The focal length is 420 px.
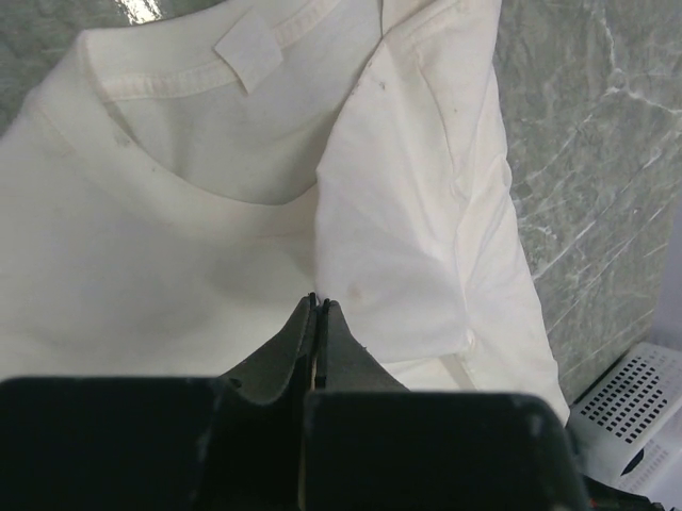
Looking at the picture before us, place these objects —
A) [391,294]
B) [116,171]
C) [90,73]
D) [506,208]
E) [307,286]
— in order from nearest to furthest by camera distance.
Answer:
[90,73]
[116,171]
[391,294]
[307,286]
[506,208]

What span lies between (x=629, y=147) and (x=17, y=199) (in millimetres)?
496

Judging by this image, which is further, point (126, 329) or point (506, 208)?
point (506, 208)

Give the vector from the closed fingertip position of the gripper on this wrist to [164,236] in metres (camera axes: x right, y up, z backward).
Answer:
(-0.083, 0.029, -0.063)

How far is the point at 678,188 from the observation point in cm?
51.8

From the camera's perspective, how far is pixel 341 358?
0.091m

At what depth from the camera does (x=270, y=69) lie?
203 mm

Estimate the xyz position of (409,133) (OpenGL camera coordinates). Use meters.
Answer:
(0.040, 0.072, -0.239)

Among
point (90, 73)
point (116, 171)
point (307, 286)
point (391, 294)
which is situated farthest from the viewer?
point (307, 286)

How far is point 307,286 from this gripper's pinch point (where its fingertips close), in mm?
127

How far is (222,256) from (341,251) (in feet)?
0.219

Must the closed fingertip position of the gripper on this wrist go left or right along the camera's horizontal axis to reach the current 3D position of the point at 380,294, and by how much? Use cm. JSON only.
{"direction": "right", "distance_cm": 3.0}

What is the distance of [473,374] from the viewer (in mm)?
356

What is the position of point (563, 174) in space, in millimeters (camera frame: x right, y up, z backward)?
(201, 76, -372)

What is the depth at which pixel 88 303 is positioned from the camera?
0.205m

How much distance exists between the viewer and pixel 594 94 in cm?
34.6

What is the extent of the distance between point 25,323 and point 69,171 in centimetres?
7.5

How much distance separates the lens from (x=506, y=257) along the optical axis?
332 millimetres

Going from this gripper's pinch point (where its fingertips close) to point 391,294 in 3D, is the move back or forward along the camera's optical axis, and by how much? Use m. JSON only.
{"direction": "forward", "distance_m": 0.097}

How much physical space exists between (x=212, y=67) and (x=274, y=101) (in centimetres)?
3.3

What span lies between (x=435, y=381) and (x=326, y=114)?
245 mm

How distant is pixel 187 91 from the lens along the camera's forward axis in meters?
0.189

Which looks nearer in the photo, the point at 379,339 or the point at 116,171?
the point at 116,171

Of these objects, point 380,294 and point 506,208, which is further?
point 506,208

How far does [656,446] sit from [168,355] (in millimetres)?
996

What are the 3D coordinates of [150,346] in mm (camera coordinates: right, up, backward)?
(-106, -50, -234)

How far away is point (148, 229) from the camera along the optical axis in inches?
8.12
